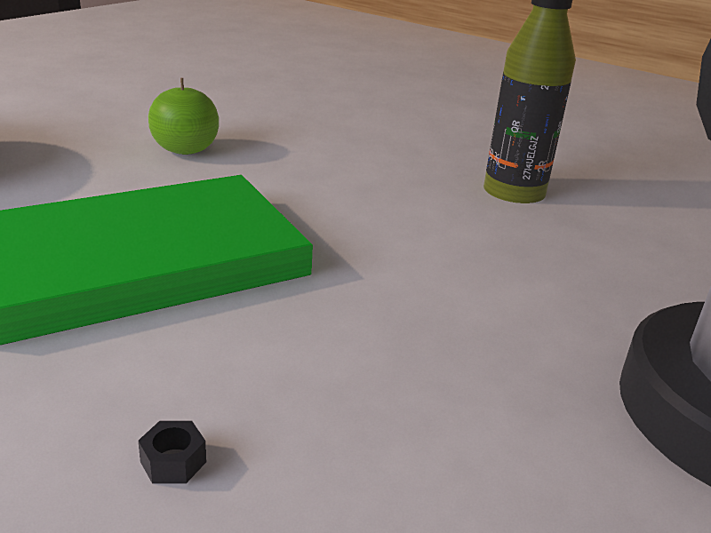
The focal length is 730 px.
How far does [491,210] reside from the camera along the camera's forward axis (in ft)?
1.94

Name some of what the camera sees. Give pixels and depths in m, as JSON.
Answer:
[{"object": "nut", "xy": [170, 441], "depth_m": 0.336}, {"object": "bottle", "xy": [531, 105], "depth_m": 0.566}]

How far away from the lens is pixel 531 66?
1.812 feet

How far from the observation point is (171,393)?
1.224 feet

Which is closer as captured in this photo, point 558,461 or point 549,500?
point 549,500

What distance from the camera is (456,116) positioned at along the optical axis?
0.79 m

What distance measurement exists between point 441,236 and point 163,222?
0.20 meters

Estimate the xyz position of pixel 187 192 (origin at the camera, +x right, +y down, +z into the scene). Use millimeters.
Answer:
(-121, -53, 524)

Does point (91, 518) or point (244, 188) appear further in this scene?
point (244, 188)

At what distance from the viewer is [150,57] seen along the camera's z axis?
35.75 inches

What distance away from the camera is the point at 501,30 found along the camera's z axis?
1117mm

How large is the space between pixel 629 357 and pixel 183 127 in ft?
1.32

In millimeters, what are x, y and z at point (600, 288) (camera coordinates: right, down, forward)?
(166, 15, 496)

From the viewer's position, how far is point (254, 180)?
0.61 meters

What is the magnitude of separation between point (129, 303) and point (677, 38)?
0.86m

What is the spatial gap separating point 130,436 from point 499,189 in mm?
377

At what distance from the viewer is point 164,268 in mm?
431
